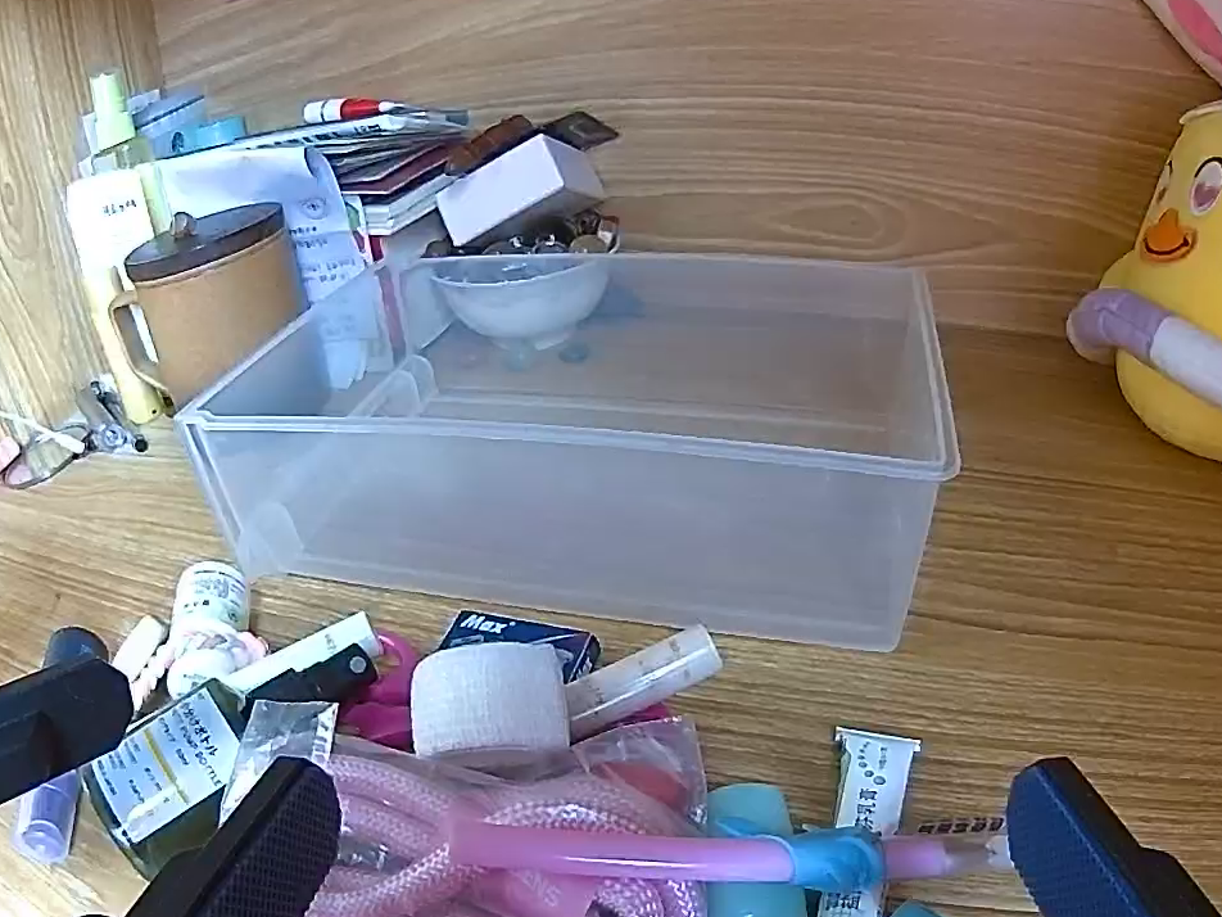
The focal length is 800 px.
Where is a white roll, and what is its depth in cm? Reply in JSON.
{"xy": [476, 699], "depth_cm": 17.6}
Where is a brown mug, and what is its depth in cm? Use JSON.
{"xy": [220, 281], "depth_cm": 31.6}
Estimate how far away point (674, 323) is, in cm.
35.4
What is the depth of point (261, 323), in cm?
34.2
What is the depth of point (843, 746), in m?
0.21
